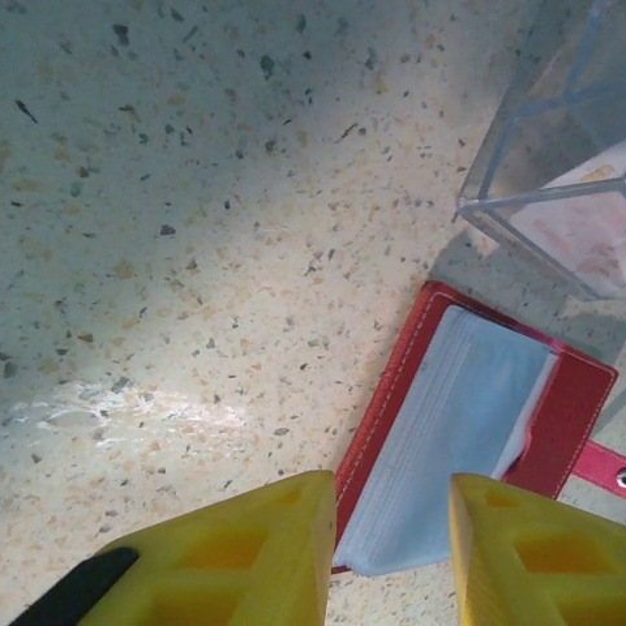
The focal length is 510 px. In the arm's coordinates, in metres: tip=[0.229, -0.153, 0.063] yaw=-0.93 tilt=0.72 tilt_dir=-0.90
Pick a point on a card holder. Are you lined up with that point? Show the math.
Card holder: pixel (484, 397)
Going straight down, the gripper lands at: (253, 377)
Gap right in the image ~ 0.078 m
Gap up in the image ~ -0.034 m
Image right, in the arm's axes = (cos(yaw), sin(yaw)) = (cos(-0.93), sin(-0.93)) = (0.598, -0.802)
Image up, in the arm's axes = (-sin(yaw), cos(yaw)) = (0.802, 0.598)
Move = gap right * image right + gap up * image up = 0.078 * (0.598, -0.802) + (-0.034) * (0.802, 0.598) = (0.019, -0.083) m
Target = tip + move = (0.229, -0.153) + (0.019, -0.083) = (0.248, -0.236) m
Length of the move = sqrt(0.019**2 + (-0.083)**2) = 0.085 m
Lined up (within 0.02 m)? 0.085 >= 0.02, so no
